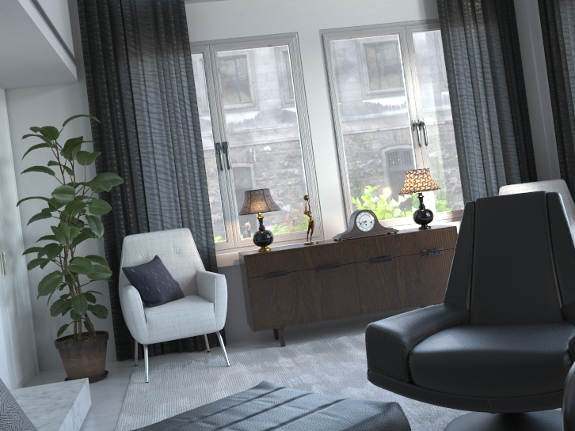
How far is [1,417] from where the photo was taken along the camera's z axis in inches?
85.9

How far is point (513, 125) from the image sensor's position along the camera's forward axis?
502 centimetres

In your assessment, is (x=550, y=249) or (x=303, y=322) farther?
(x=303, y=322)

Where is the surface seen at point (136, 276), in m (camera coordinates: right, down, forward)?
(-0.89, 0.36, 4.12)

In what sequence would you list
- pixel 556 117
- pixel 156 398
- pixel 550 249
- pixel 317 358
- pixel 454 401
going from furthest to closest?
pixel 556 117, pixel 317 358, pixel 156 398, pixel 550 249, pixel 454 401

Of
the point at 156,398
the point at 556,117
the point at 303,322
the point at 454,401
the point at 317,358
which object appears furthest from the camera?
the point at 556,117

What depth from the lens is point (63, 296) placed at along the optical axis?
428cm

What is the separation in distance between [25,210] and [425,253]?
8.69 ft

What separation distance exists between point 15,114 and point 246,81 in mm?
1575

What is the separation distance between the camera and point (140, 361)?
455cm

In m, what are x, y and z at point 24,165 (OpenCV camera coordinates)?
(-1.75, -0.33, 4.63)

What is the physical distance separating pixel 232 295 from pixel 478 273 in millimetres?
2374

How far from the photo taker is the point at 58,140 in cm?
467

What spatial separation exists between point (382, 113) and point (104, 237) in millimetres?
2133

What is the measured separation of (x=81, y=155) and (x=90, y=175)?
705 millimetres

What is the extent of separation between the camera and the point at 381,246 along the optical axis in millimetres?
4499

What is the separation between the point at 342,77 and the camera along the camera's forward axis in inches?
197

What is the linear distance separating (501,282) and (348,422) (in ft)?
4.19

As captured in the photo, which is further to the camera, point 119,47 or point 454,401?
point 119,47

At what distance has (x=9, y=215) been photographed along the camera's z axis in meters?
4.35

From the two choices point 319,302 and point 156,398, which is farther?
point 319,302

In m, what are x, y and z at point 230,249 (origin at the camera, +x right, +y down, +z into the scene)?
(-0.40, 0.23, 4.85)

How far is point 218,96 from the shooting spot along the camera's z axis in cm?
482
